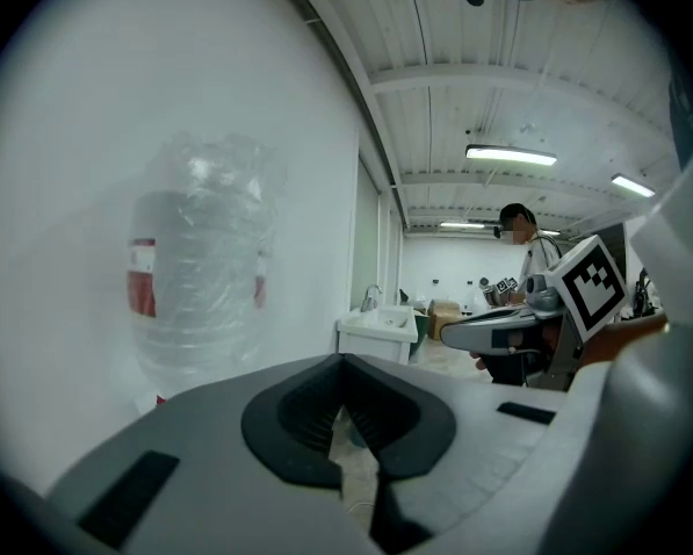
Estimate depth: the bottle at pixel x=197, y=259. 17.8 centimetres
which of pixel x=207, y=226 and pixel x=408, y=258 does the camera see from farther away Pixel x=408, y=258
What is the depth value of pixel x=427, y=288? 516.5 centimetres
